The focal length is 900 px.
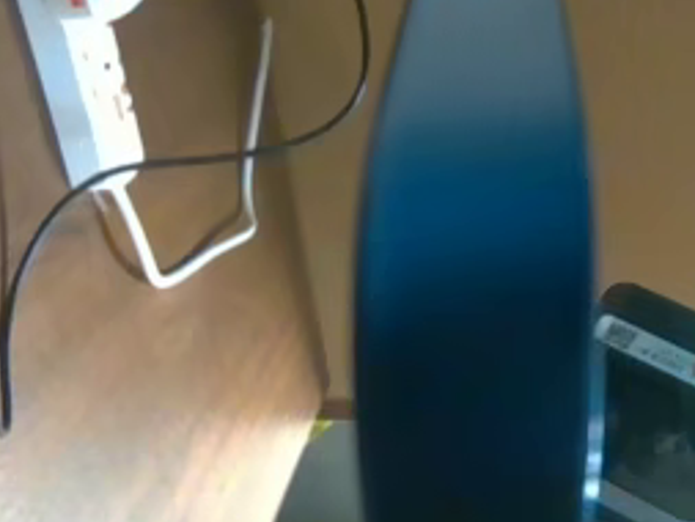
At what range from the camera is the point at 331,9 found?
36.17 inches

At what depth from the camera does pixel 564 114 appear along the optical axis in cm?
6.2

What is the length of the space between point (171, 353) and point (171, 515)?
0.119 meters

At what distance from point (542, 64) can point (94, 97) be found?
0.535m

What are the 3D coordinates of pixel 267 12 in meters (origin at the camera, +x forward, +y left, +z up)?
(0.934, 0.076, 0.250)

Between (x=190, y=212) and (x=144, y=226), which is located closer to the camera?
(x=144, y=226)

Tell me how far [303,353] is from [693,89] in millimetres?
494

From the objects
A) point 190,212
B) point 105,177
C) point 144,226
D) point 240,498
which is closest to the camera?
point 105,177

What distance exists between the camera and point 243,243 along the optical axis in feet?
2.778

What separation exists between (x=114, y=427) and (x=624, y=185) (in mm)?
549

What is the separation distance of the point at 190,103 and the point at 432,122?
0.720 meters

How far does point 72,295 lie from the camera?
1.889 feet

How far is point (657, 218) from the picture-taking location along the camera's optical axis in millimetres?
893

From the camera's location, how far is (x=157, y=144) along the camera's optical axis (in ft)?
2.287

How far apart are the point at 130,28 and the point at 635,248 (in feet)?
1.759

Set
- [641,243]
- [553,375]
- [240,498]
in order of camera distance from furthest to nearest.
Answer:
[641,243]
[240,498]
[553,375]

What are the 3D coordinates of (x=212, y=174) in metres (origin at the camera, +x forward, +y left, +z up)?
(0.795, 0.110, 0.073)

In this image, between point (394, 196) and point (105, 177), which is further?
point (105, 177)

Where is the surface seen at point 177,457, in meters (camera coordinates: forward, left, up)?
(0.691, 0.123, -0.147)

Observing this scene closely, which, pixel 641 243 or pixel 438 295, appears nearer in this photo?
pixel 438 295

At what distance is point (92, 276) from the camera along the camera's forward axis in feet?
1.973

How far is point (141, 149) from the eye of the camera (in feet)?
2.045

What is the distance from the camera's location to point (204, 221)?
76.9 cm
